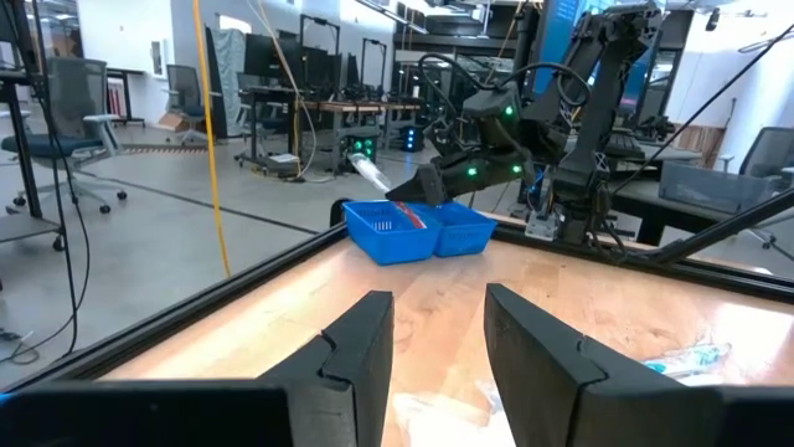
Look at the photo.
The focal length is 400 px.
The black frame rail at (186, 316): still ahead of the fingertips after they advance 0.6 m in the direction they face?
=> no
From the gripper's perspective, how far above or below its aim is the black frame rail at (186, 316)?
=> down 0.168 m
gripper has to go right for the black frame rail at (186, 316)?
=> no
